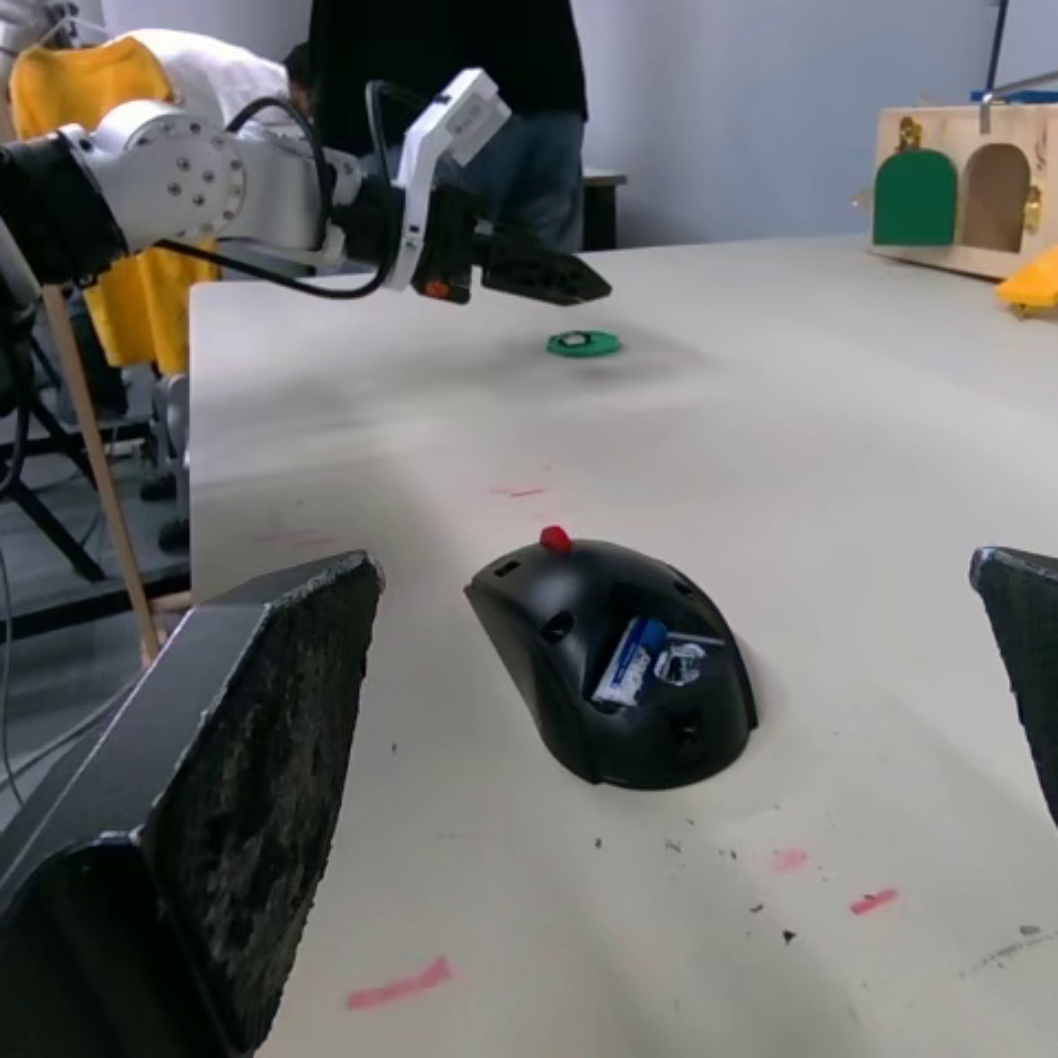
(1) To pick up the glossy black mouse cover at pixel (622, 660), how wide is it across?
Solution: 0.059 m
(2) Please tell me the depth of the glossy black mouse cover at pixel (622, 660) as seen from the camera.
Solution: 0.227 m
